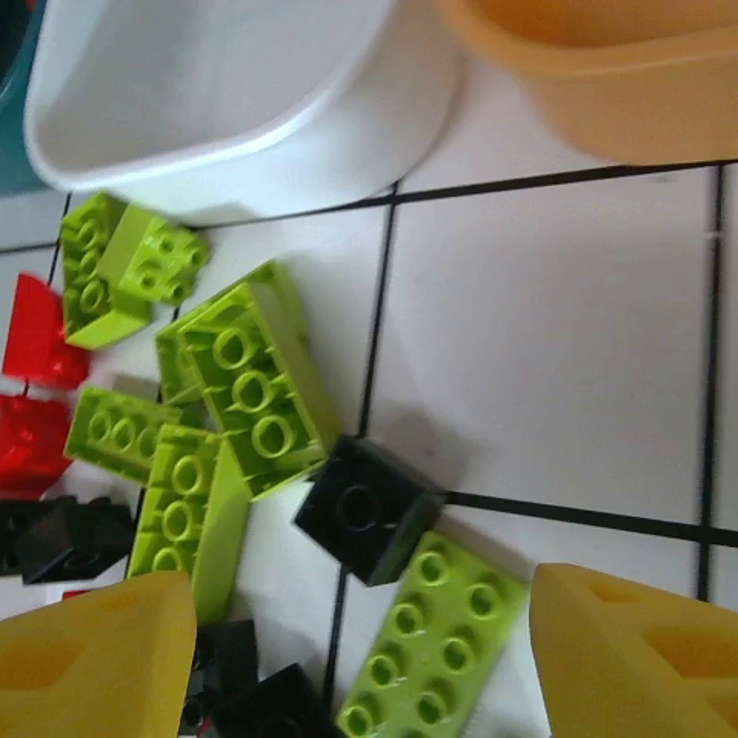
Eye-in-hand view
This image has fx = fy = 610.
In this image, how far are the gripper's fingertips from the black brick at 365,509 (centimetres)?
7.9 cm.
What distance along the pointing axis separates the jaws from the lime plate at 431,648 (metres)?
0.048 m.
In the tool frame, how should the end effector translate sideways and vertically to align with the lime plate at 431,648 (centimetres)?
Right by 2.1 cm, down by 6.9 cm.
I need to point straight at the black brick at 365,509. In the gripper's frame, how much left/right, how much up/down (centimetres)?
Right by 0.3 cm, down by 3.8 cm.
